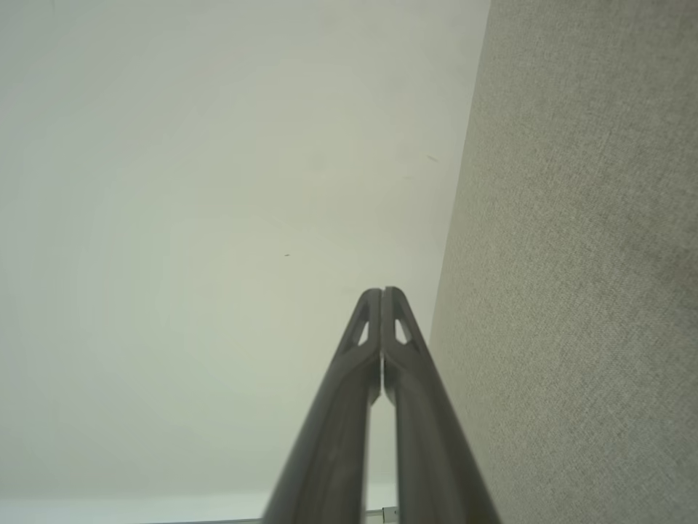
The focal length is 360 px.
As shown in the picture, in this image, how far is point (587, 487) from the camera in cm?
17.0

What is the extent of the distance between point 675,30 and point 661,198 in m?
0.071

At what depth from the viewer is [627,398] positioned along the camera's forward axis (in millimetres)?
149

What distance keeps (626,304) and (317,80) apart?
444mm

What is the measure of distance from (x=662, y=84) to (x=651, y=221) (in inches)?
2.37

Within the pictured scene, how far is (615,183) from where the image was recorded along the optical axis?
166 millimetres

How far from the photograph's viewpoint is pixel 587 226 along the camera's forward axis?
0.600 ft

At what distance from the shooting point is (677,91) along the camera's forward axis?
0.133m

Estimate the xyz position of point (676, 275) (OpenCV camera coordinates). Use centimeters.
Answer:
(13.7, 0.5, 12.9)

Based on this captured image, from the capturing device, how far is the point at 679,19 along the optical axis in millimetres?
133

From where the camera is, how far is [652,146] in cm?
14.5

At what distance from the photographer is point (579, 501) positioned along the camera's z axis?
0.177 meters

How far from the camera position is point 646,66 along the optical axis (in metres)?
0.150

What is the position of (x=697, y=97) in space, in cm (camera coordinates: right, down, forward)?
(13.8, -6.6, 12.4)

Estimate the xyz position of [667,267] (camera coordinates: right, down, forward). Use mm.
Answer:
(137, 2, 134)

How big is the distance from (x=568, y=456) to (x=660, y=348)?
96 mm

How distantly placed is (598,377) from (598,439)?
1.34 inches
